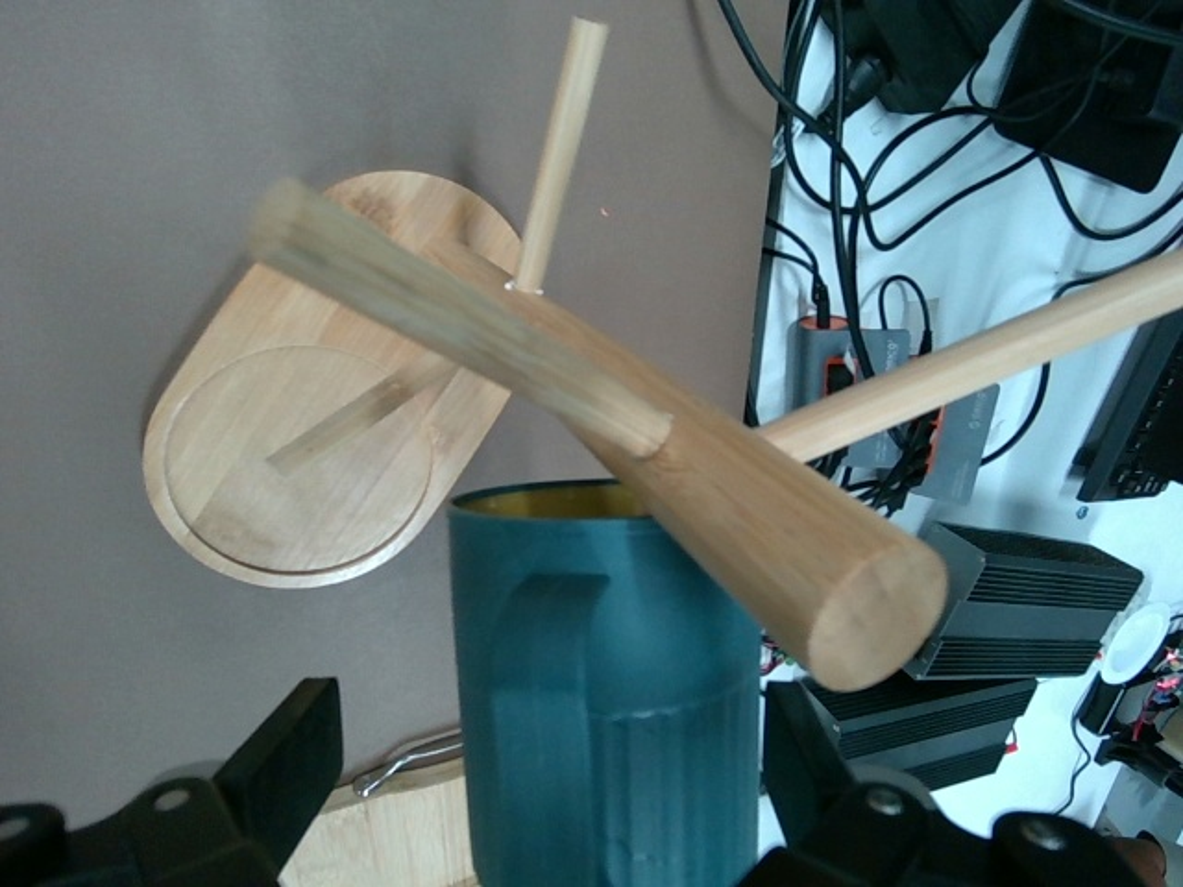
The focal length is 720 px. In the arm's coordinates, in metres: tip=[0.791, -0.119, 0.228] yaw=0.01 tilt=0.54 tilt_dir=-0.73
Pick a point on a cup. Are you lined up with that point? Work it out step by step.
Cup: pixel (610, 703)
Where the gripper would land: (552, 722)
Error right in the picture ≈ 0.006 m
Error up in the picture ≈ 0.019 m
Picture right, in the arm's axes = (cos(yaw), sin(yaw)) = (cos(0.01), sin(0.01)) = (1.000, 0.010)
Picture up, in the arm's axes = (-sin(yaw), cos(yaw)) = (-0.010, 1.000)
Move = error right × picture right + error up × picture up = 0.006 × (1.000, 0.010) + 0.019 × (-0.010, 1.000) = (0.006, 0.019) m
Target = tip + move = (0.791, -0.119) + (0.006, 0.019) = (0.797, -0.100) m
Length of the move = √(0.006² + 0.019²) = 0.01992 m
Lined up (within 0.02 m)? 0.01992 < 0.02, so yes
